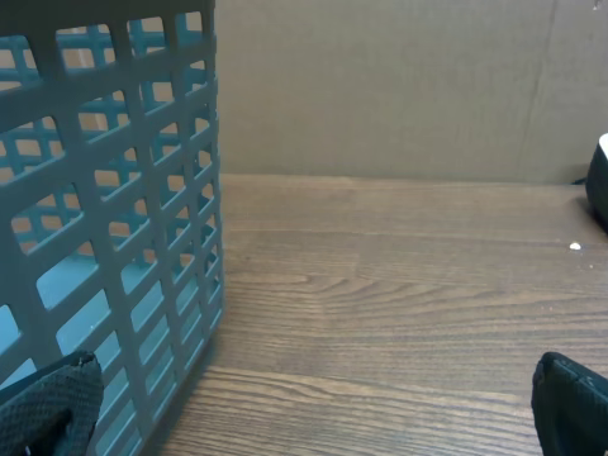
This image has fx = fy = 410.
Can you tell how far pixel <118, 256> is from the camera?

Around 16.8 cm.

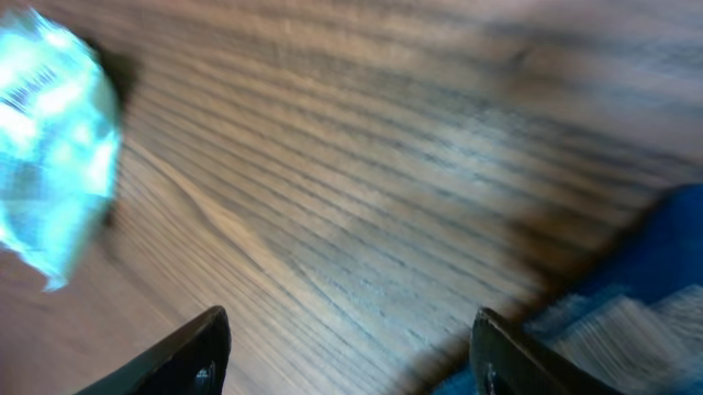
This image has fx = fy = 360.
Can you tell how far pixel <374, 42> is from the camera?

Around 11.5 cm.

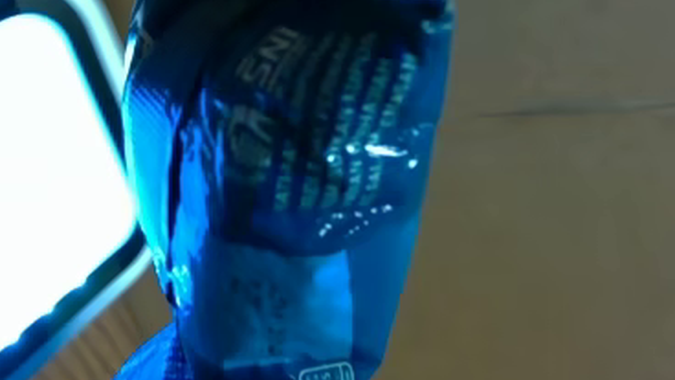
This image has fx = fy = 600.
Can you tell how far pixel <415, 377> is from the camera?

Around 27.4 cm.

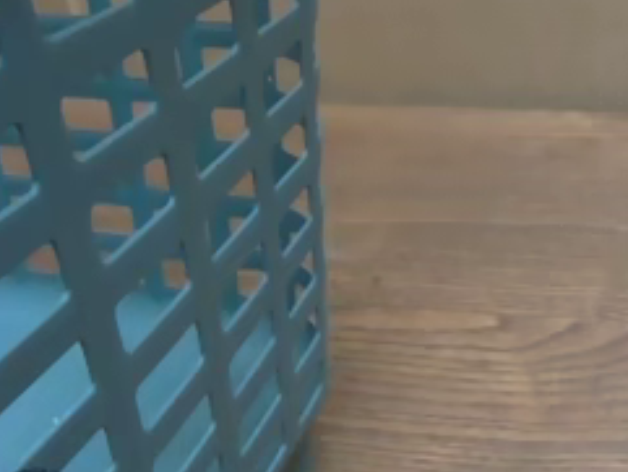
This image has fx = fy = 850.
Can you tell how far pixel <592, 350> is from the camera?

Around 36.9 cm.

